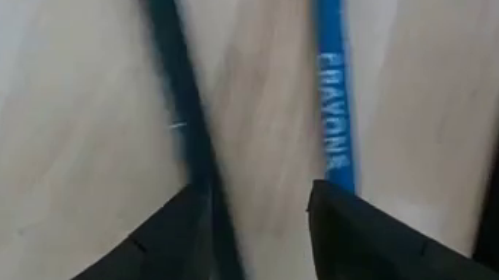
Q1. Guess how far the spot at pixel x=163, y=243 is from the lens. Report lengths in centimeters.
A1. ~7.4 centimeters.

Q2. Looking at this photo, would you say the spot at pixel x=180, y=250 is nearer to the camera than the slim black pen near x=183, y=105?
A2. Yes.

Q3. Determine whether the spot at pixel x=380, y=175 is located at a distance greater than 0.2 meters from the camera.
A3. No.

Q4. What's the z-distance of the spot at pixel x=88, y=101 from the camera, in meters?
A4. ~0.114 meters.

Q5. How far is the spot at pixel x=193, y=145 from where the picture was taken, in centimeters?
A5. ~12.1 centimeters.

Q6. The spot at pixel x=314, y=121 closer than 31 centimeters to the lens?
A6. Yes.

